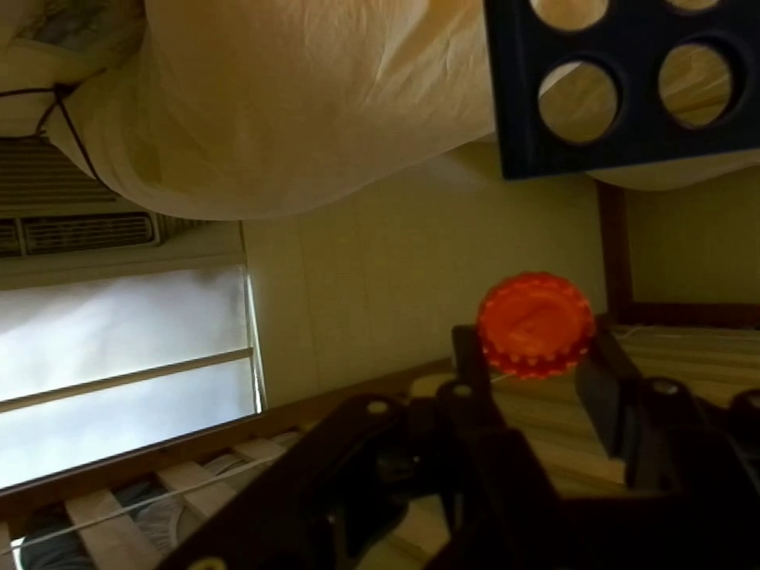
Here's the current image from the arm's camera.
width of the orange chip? approximately 0.033 m
